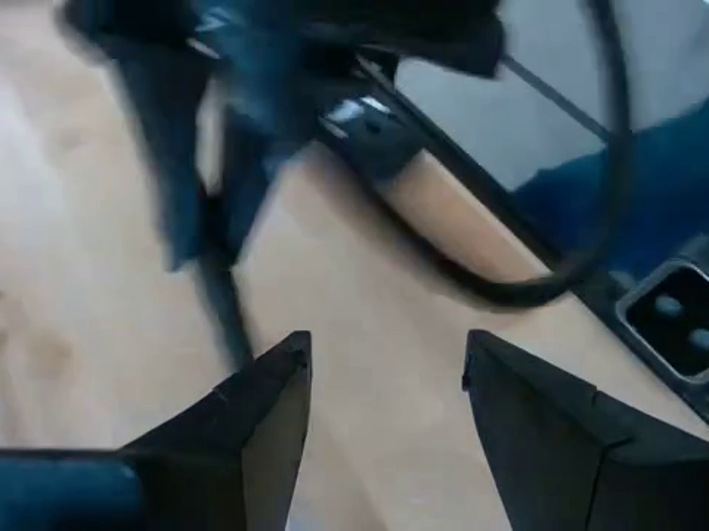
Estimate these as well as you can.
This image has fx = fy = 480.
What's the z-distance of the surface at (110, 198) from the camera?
0.227 m
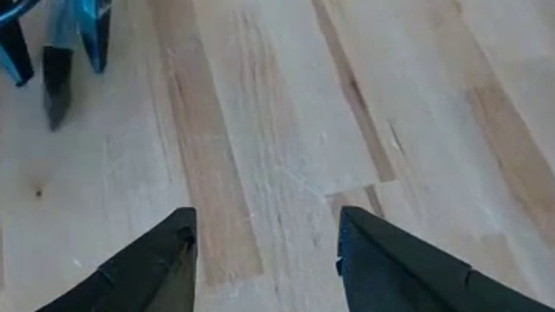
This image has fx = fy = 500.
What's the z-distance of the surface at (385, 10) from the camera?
0.349 m
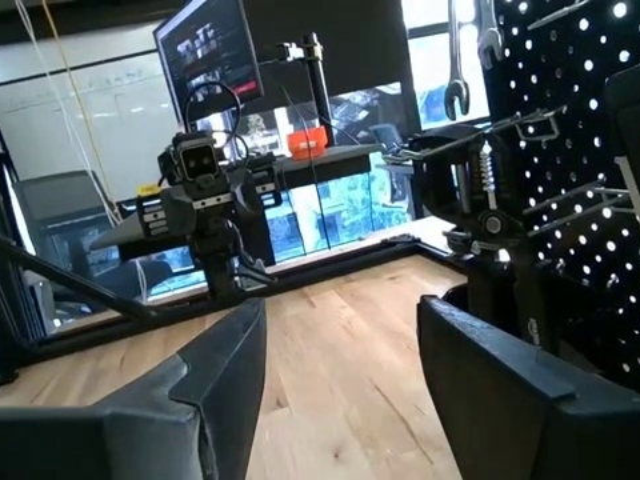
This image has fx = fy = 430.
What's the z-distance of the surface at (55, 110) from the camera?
2.954 m
